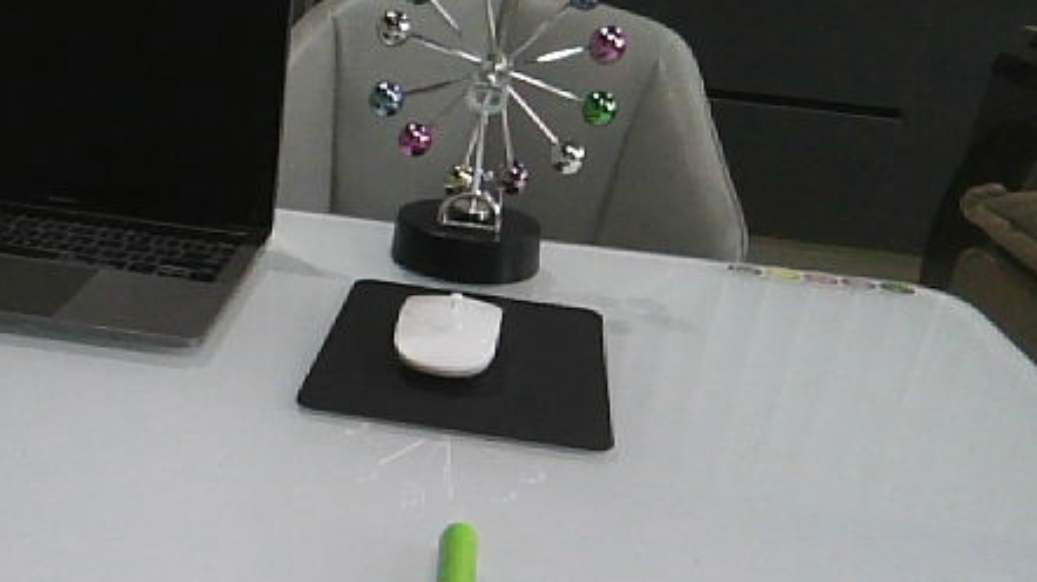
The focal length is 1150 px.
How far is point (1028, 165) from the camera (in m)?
1.87
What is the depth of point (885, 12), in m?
3.16
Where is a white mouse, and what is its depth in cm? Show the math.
Location: (444, 329)
Endpoints: (395, 335), (498, 335)
Apparent size = 498 − 395 = 103 px
Actual size ≈ 5.8 cm
Depth = focal length × actual size / apparent size = 1150 × 5.8 / 103 = 64.8 cm
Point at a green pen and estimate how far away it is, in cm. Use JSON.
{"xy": [458, 540], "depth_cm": 46.3}
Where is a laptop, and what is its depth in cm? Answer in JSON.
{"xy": [73, 52], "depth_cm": 79.7}
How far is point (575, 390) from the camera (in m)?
0.64
